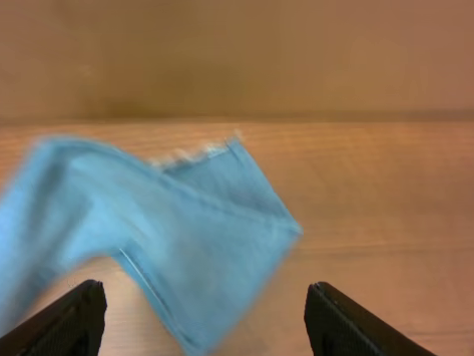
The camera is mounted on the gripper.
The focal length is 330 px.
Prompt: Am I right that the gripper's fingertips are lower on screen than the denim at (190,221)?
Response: Yes.

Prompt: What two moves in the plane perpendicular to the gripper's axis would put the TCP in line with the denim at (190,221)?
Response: You'd move 0.7 in left and 4.8 in down.

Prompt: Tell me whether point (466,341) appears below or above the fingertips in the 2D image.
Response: Point (466,341) appears below the fingertips in the 2D image.

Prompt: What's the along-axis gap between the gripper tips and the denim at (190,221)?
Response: 9.5 in.

